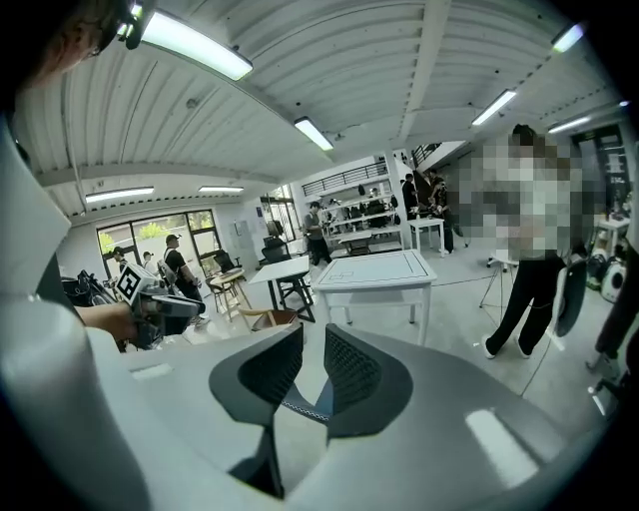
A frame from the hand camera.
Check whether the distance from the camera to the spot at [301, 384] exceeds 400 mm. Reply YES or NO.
YES
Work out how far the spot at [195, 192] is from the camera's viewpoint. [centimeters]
About 326.9 cm from the camera.
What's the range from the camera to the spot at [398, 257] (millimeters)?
The spot at [398, 257] sits about 1127 mm away.
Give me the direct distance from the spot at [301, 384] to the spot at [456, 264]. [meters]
About 2.802 m.
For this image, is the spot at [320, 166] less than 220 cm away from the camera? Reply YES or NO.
NO
